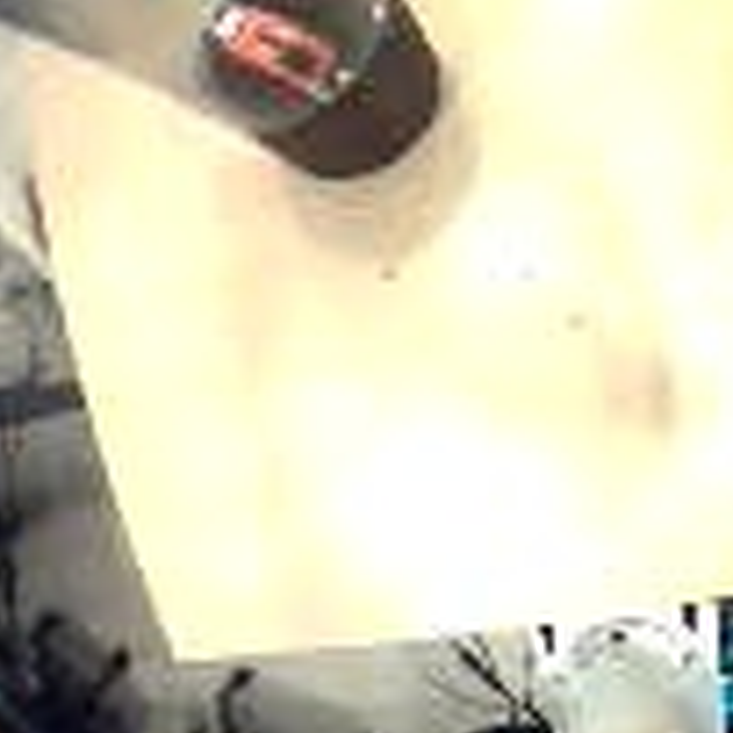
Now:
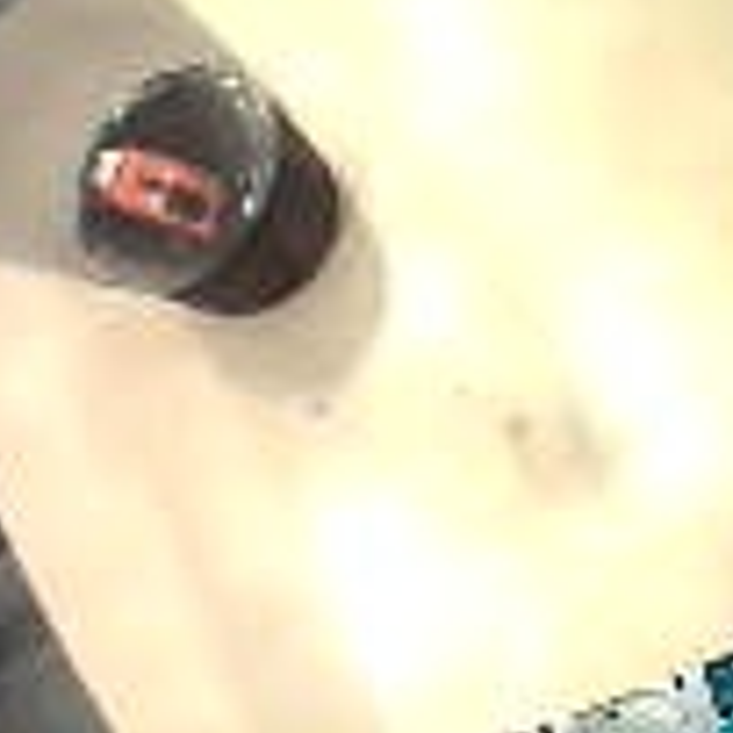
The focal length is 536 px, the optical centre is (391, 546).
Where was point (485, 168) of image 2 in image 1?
[585, 81]
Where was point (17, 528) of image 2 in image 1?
[84, 350]
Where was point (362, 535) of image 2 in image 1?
[410, 402]
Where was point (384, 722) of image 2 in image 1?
[402, 594]
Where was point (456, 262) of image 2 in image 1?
[544, 159]
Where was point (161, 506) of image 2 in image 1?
[227, 349]
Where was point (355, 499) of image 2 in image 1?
[409, 366]
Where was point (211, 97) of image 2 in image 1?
out of view
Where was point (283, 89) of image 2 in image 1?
out of view
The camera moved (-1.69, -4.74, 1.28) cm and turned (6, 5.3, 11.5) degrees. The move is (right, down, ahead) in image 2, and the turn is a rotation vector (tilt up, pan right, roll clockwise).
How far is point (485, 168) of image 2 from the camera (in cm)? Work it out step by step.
Same point in image 1: (585, 81)
Lens distortion: too large to triangulate
Depth by eye ≈ 26.0 cm
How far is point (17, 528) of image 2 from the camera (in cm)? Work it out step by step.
Same point in image 1: (84, 350)
Lens distortion: too large to triangulate
Depth by eye ≈ 37.6 cm
